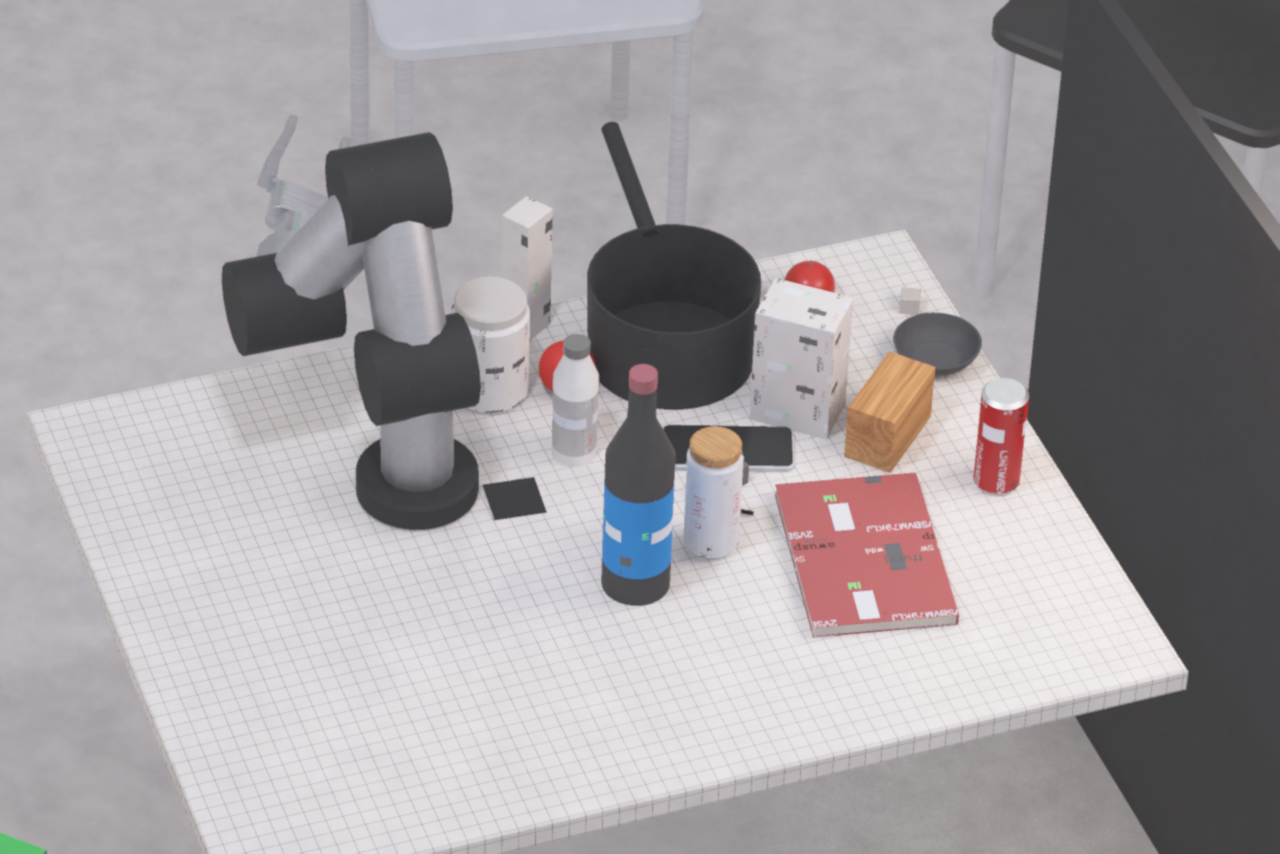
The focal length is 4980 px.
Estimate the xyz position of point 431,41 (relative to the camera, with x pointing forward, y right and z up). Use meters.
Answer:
(6.571, -0.275, 0.509)

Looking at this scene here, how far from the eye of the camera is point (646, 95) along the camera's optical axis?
725.7cm

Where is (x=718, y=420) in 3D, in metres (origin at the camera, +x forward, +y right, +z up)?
(5.676, 0.090, 0.007)

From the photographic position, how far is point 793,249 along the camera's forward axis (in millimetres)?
6995

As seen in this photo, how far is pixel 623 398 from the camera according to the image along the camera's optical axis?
5.70m

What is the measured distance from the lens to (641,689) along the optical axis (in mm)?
5338

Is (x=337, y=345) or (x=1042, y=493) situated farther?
(x=337, y=345)

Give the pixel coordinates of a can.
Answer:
[1000, 436]

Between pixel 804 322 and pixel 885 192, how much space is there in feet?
5.12

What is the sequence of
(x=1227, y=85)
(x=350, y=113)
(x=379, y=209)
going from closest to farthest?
(x=379, y=209) → (x=1227, y=85) → (x=350, y=113)

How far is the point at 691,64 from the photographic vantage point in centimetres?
668.8

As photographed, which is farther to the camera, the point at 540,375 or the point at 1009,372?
the point at 1009,372

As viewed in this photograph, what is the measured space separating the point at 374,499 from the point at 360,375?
14.4 centimetres

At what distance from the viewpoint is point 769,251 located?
6991 mm

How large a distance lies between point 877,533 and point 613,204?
163.4 cm

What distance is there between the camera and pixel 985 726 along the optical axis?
5.33m

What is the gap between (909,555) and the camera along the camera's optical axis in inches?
216.08

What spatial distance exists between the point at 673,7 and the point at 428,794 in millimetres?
1738

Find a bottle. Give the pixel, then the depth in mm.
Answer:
(638,500), 5336 mm
